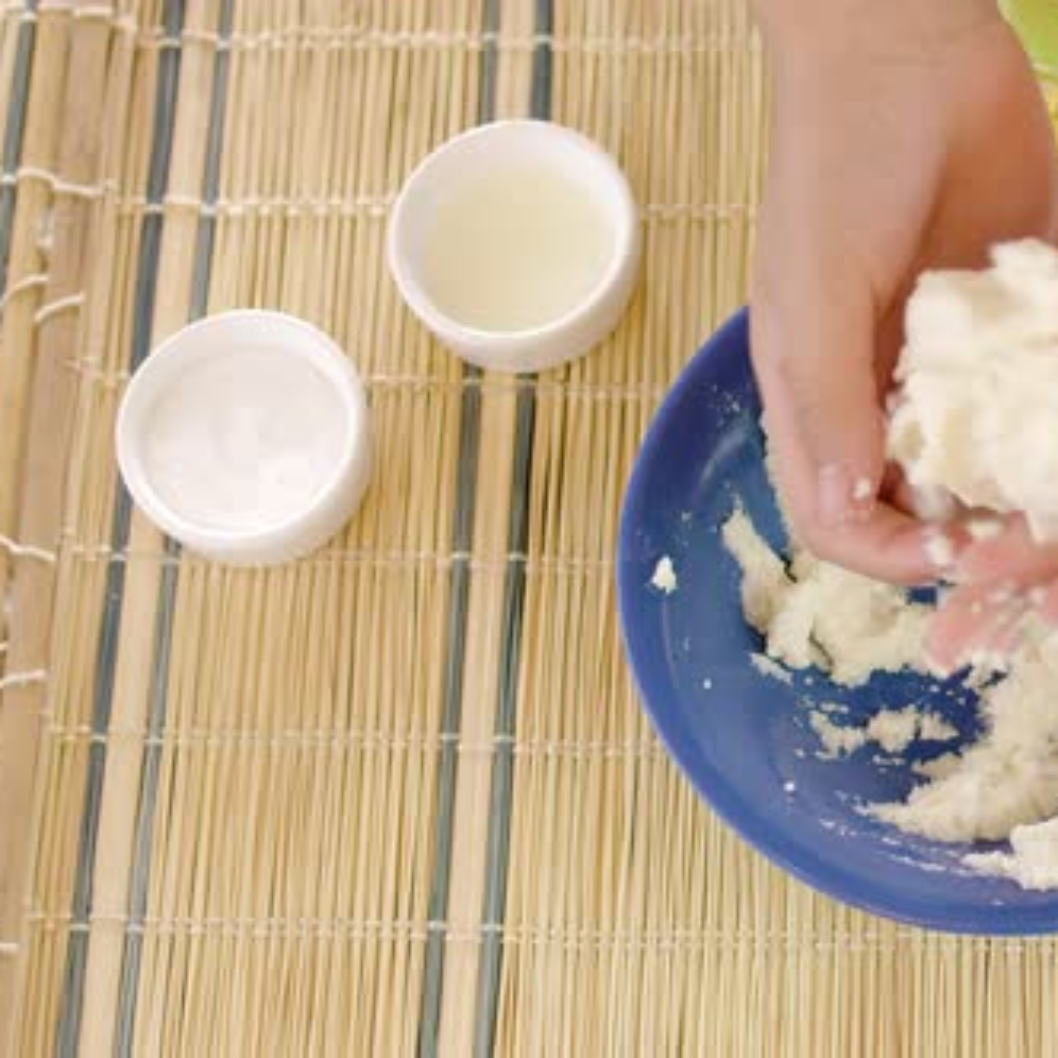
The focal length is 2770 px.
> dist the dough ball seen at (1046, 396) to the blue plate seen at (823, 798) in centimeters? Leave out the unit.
13.1
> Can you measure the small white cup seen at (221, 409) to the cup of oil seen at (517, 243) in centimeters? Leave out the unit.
8.7
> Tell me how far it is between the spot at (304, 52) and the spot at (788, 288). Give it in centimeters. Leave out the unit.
21.8
